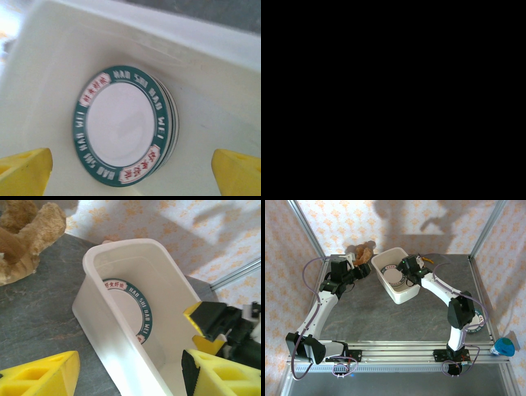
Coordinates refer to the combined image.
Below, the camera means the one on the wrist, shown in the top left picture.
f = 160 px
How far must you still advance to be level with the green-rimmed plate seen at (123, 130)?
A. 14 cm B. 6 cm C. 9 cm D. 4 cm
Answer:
A
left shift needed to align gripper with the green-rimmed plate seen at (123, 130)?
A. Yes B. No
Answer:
A
